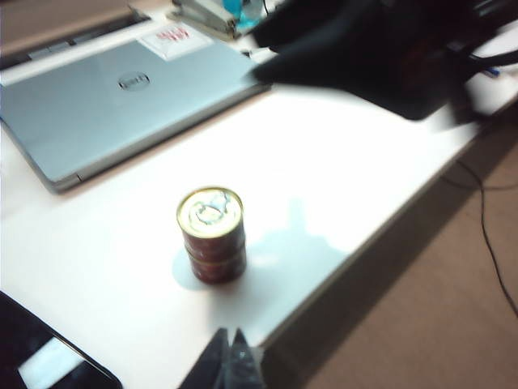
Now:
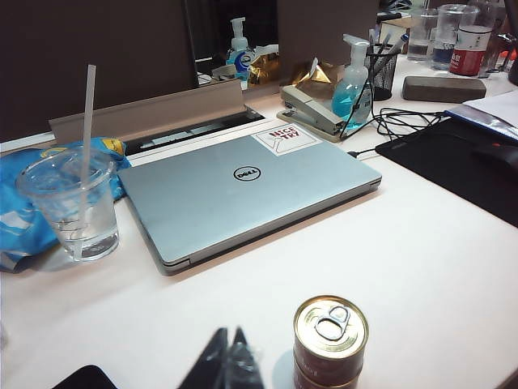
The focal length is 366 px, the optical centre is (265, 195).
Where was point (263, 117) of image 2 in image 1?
[149, 18]
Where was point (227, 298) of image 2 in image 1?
[124, 207]
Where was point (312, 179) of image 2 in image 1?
[203, 82]
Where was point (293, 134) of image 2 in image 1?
[183, 35]
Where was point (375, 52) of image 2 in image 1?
out of view
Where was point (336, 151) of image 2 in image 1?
[229, 51]
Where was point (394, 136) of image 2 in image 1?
hidden
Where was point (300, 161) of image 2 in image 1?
[191, 64]
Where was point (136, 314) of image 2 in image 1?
[29, 234]
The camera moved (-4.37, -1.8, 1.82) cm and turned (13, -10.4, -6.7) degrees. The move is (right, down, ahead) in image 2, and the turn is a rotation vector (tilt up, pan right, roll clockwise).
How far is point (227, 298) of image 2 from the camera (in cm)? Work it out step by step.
Match in image 1: (124, 207)
Lens distortion: small
With the camera's turn undone = (124, 207) rotated by (-13, 10.4, 6.7) degrees = (188, 277)
Shift in x = 188 - 227 = -39 px
Pixels from centre = 188 - 265 = -77 px
Depth = (focal length * move right - pixels from centre * move ahead) / shift = (366 * (-4.37) - (-77) * 1.82) / (-39) = (-1599.42 - (-140.14)) / (-39) = -1459.28 / (-39) = 37.4 cm
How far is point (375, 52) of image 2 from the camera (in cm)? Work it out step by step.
Match in image 1: out of view, so can't triangulate
Depth by eye ≈ 78.3 cm
